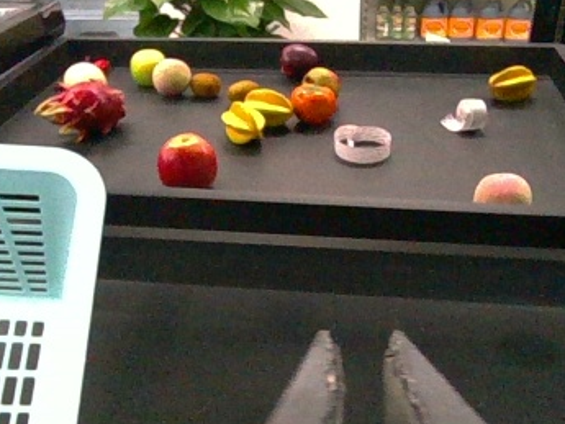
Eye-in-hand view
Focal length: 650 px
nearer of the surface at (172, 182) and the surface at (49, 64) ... The surface at (172, 182)
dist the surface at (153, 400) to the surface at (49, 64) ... 37 in
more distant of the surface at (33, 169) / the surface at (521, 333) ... The surface at (521, 333)
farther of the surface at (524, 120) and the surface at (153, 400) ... The surface at (524, 120)
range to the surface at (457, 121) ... 46 in
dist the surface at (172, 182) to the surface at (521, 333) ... 20 in
